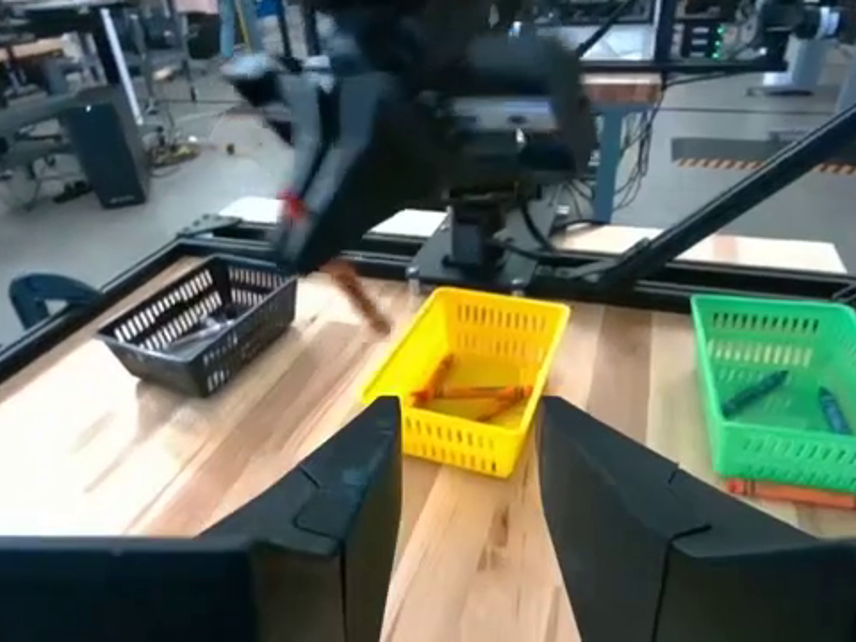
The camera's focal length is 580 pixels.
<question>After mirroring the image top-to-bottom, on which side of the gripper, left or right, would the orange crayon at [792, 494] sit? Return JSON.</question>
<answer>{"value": "right"}</answer>
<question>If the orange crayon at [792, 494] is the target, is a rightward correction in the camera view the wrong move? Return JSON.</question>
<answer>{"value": "no"}</answer>
